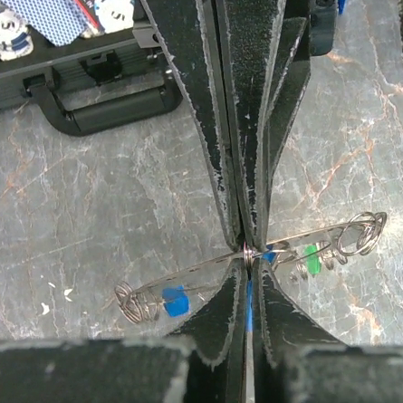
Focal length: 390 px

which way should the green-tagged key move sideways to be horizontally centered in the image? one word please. left
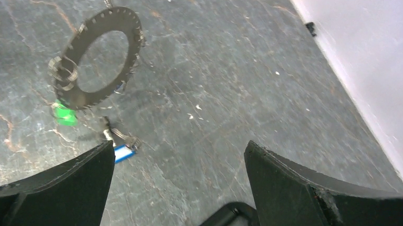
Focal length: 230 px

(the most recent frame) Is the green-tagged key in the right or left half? left
